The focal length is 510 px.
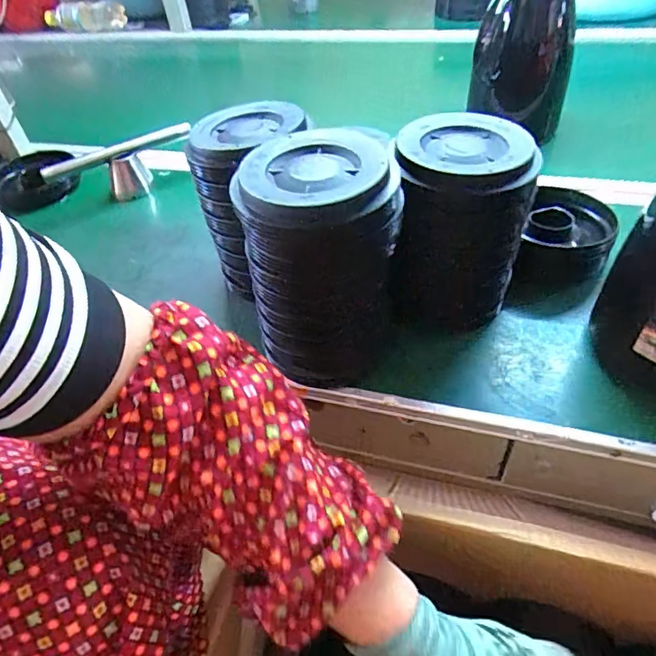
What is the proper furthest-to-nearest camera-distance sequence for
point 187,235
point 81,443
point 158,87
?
1. point 158,87
2. point 187,235
3. point 81,443

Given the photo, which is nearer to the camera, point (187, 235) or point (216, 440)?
point (216, 440)

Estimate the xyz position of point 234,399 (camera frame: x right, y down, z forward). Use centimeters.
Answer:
(-5.5, 4.2, 30.0)

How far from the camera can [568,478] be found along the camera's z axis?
1.609ft

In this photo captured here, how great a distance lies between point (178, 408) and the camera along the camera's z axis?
0.908 ft

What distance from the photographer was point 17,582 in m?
0.290

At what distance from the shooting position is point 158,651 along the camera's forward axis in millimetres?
318

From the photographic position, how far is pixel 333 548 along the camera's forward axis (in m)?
0.288

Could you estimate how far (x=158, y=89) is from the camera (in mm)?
1251

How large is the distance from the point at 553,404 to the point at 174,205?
557mm

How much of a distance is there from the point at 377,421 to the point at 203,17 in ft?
3.754

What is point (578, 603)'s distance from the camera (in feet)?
1.467

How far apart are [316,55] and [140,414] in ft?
3.079

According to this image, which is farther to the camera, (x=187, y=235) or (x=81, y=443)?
(x=187, y=235)

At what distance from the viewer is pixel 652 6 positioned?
102.2 centimetres

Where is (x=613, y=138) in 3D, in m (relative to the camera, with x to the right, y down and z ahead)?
(0.630, -0.418, 1.122)

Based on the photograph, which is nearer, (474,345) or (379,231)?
(379,231)

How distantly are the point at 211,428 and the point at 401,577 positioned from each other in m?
0.158

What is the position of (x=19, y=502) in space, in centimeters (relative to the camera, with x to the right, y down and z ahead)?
(-19.0, 10.7, 31.3)

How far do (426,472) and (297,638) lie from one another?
0.292 meters

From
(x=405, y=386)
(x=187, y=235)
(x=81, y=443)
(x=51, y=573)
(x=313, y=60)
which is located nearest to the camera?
(x=81, y=443)

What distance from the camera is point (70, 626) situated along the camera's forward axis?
0.968 feet

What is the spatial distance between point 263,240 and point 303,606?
0.236 metres
